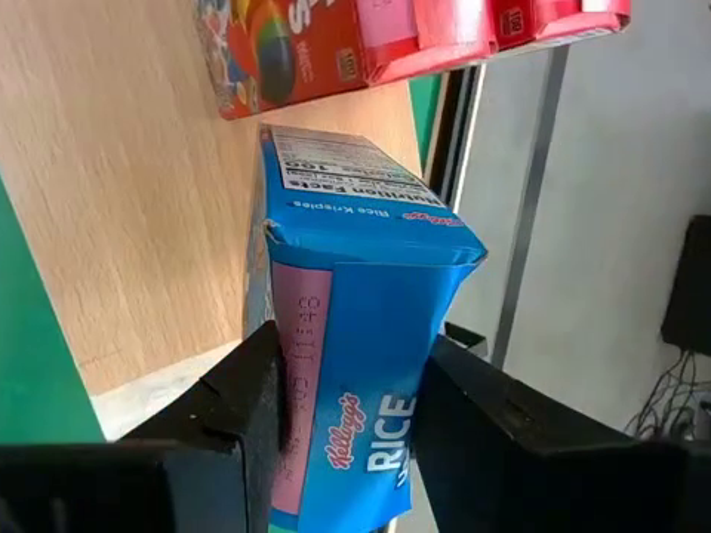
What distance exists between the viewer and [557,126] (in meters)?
1.73

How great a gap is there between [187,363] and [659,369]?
257.1 centimetres

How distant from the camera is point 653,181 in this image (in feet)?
6.70

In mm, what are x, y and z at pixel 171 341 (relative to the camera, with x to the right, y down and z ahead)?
(-87, 35, 219)

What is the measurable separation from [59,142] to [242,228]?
8.5 centimetres

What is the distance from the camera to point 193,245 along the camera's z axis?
0.22 m

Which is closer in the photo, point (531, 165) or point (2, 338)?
point (2, 338)

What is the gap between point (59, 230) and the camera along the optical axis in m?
0.19

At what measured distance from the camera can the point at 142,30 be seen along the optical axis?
19.3 cm

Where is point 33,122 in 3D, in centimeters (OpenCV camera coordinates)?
(-12.7, -5.7, 17.7)

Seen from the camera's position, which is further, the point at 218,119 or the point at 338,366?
the point at 218,119

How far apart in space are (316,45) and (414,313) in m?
0.09

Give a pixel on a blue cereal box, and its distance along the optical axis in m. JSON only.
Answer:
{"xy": [353, 296], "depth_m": 0.082}

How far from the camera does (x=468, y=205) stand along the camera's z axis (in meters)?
1.58

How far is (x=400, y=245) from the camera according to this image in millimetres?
83

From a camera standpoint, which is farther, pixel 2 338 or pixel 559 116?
pixel 559 116

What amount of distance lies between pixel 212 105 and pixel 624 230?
2112mm

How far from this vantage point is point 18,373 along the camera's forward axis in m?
0.31
